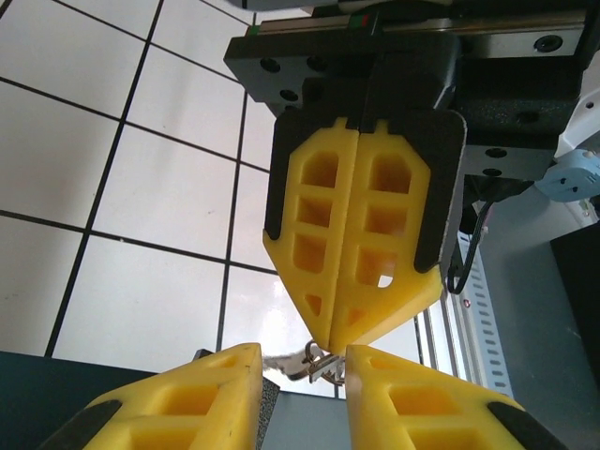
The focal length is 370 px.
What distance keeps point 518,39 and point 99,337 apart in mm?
250

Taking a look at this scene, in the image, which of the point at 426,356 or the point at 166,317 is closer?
the point at 166,317

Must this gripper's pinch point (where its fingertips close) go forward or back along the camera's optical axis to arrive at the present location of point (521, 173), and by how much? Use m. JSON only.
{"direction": "forward", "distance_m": 0.037}

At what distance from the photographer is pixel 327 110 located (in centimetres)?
10.2

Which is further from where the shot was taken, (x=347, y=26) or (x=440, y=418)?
(x=347, y=26)

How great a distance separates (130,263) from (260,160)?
0.508 ft

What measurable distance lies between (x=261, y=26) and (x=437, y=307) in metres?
0.353

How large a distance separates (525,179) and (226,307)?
211 millimetres

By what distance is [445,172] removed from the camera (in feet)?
0.286

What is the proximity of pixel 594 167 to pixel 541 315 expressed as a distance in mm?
296

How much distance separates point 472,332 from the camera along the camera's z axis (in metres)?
0.405

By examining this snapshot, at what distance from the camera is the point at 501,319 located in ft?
1.464

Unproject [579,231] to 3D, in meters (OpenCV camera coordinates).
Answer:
(0.434, 0.006, 0.565)

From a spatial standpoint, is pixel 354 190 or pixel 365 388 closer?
pixel 365 388

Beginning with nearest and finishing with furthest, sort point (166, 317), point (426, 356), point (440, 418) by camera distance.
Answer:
point (440, 418), point (166, 317), point (426, 356)

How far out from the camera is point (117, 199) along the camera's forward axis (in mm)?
267

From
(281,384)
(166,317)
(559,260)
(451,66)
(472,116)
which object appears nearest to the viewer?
(451,66)

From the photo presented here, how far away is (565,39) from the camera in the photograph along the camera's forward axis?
0.089 metres

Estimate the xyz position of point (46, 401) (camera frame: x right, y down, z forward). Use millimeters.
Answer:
(-72, 50, 106)

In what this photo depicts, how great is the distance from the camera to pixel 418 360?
13.78 inches

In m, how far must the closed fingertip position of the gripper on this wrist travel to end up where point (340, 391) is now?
0.226

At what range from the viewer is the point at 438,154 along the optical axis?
88mm

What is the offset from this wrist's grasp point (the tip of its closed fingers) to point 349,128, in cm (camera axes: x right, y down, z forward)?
(1.2, -6.0, 0.5)

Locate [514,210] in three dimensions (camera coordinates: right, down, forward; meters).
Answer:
(0.343, -0.026, 0.585)

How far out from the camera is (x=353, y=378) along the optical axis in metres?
0.082

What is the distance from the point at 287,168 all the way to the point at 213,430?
6.9 centimetres

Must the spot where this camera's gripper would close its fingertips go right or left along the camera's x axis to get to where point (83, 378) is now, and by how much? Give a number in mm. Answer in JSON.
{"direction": "left", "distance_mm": 66}
